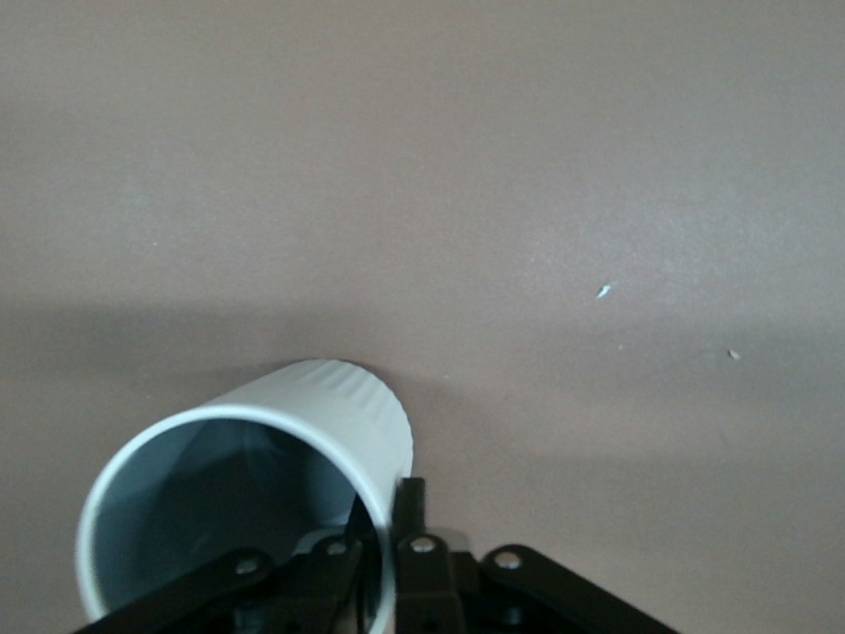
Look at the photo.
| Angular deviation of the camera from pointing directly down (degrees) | 3 |
